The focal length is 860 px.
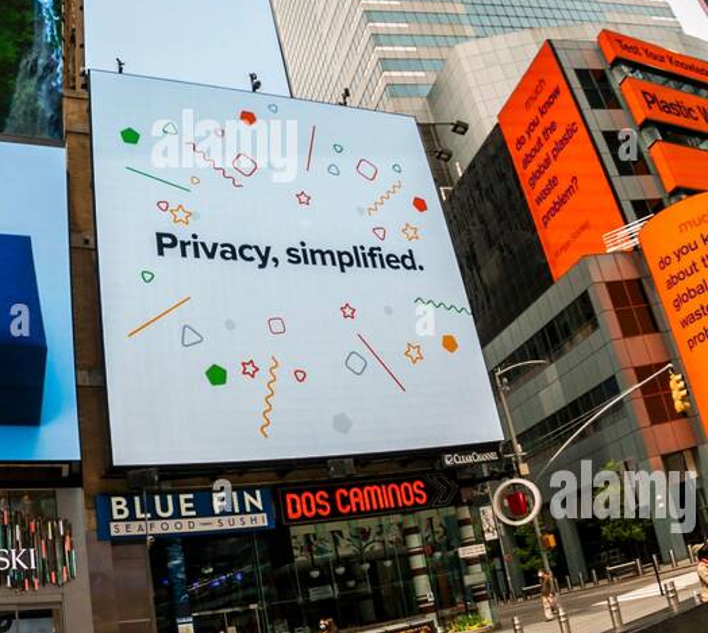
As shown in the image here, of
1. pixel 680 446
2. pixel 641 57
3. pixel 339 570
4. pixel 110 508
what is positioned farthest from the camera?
pixel 641 57

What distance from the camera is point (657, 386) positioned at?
56875mm

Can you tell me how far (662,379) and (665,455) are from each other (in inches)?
175

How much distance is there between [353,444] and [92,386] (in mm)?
8521

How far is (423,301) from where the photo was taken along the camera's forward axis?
1282 inches

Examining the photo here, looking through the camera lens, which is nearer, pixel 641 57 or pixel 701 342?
pixel 701 342

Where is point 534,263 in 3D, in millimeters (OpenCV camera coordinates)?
(13124, -4428, 67634)

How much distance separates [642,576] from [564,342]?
17605 millimetres

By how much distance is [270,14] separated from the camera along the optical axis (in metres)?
35.5

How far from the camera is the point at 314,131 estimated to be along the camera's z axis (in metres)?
33.1

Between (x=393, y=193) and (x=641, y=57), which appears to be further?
(x=641, y=57)

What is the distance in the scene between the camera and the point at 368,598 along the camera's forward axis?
102 feet

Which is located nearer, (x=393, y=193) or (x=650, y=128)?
(x=393, y=193)

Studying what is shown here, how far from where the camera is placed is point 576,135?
62262 millimetres

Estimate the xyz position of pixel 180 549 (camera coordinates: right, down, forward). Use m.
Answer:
(-5.57, 7.13, 27.35)

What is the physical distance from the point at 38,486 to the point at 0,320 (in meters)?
5.21

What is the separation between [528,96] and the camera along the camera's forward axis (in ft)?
224

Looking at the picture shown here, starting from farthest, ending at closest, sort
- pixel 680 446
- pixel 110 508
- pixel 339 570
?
pixel 680 446, pixel 339 570, pixel 110 508

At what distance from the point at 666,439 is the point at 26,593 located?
4137 cm

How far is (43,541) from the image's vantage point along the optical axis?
2374 centimetres

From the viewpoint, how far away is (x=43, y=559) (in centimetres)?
2360

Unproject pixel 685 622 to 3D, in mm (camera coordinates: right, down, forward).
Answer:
(5785, 5359, 17465)

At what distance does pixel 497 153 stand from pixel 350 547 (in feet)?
166
